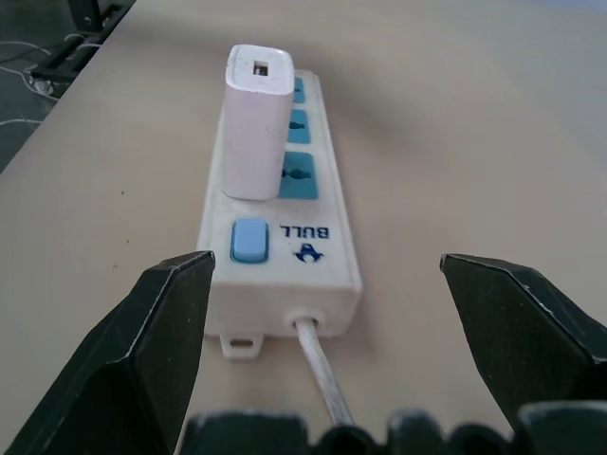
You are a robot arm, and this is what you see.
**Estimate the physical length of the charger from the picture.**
5.8 centimeters

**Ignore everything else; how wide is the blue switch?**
1.3 centimeters

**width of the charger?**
2.2 centimeters

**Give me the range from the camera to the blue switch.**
13.2 centimeters

